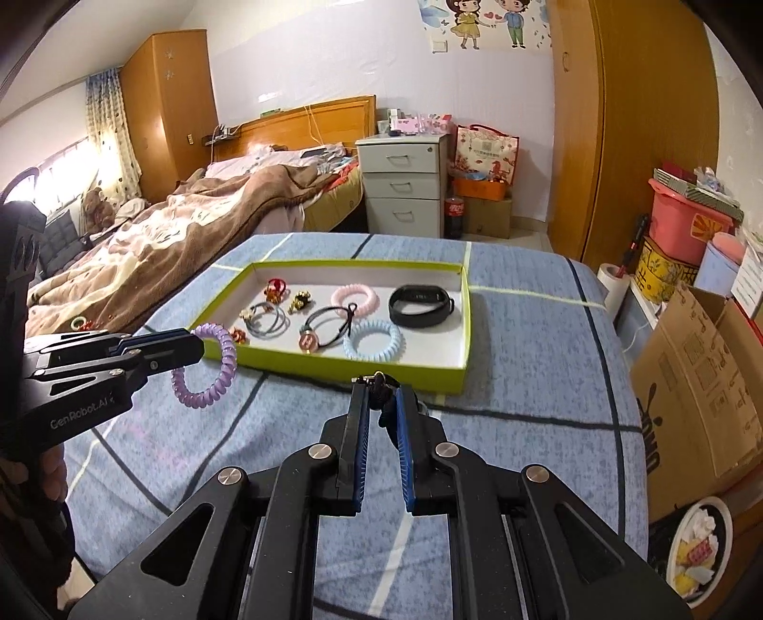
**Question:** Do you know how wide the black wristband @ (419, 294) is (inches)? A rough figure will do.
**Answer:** It's about 3in across.

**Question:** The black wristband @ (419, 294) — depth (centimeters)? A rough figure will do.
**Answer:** Close to 31cm.

